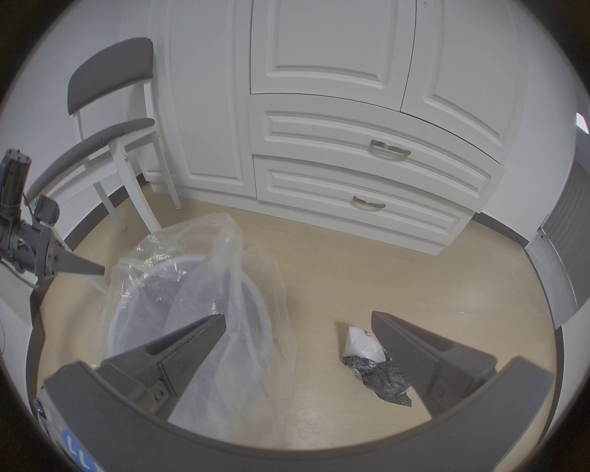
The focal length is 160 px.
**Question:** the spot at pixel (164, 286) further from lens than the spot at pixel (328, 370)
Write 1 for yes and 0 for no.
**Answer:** 0

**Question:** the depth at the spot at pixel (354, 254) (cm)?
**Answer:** 54.3 centimeters

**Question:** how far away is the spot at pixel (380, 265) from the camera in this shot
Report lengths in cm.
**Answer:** 51.3 centimeters

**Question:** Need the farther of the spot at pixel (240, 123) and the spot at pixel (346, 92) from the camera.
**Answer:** the spot at pixel (240, 123)

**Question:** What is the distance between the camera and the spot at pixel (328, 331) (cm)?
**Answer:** 36.6 centimeters

